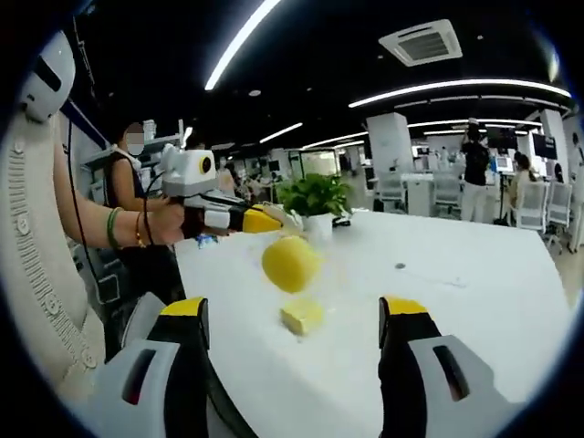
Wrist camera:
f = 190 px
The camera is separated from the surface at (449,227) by 732 mm.
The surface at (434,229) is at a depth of 759 mm.
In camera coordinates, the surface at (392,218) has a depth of 1042 mm.
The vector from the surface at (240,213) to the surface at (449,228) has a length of 969 mm.
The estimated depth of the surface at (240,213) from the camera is 234 mm.
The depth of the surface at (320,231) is 898 mm.
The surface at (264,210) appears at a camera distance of 254 mm.
